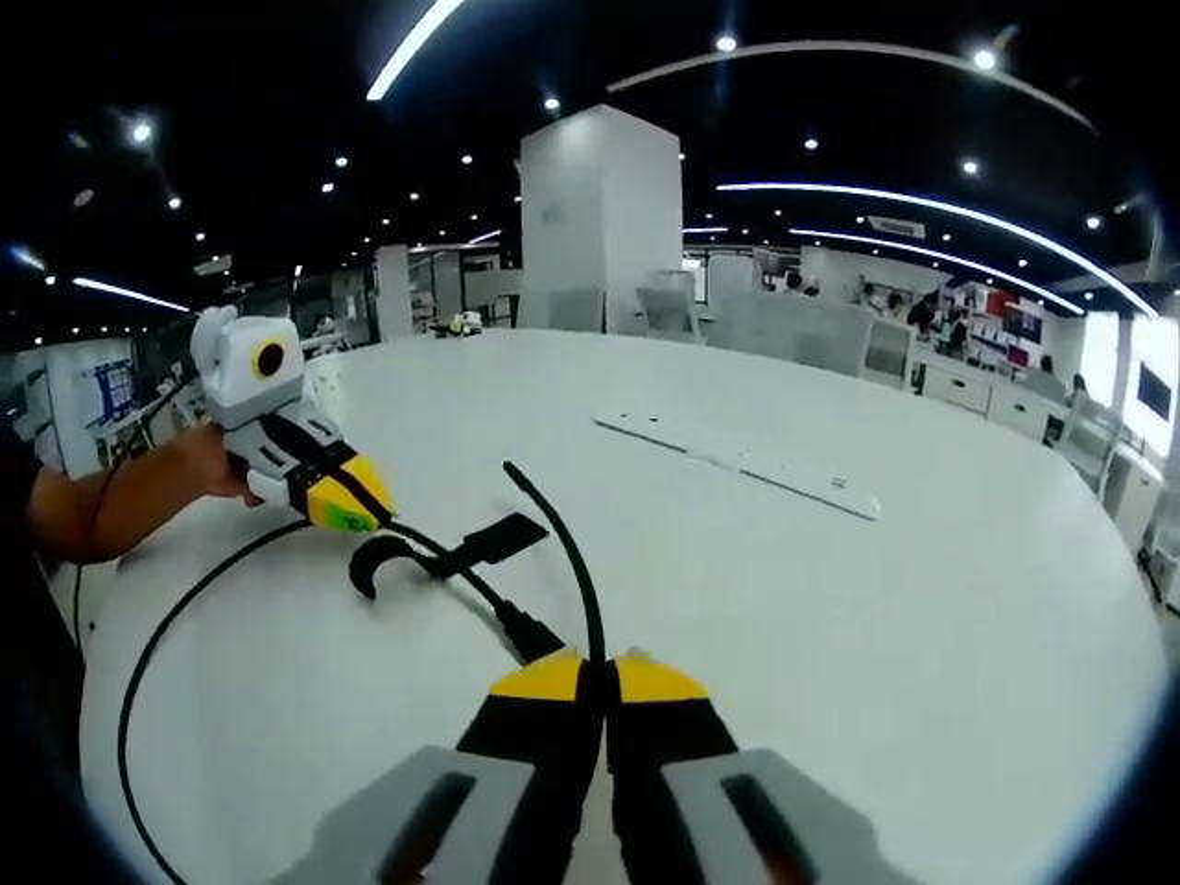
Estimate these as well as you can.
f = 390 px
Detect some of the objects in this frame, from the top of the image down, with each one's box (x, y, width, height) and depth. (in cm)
- white pillar: [520, 105, 164, 227]; 223.0 cm
- white pillar: [374, 245, 41, 96]; 550.9 cm
- office chair: [636, 288, 68, 55]; 242.2 cm
- office chair: [549, 288, 56, 46]; 275.9 cm
- office chair: [710, 291, 164, 87]; 79.1 cm
- white power strip: [594, 411, 287, 111]; 34.8 cm
- black velcro strap: [424, 513, 124, 66]; 23.3 cm
- black velcro strap: [348, 535, 80, 66]; 16.7 cm

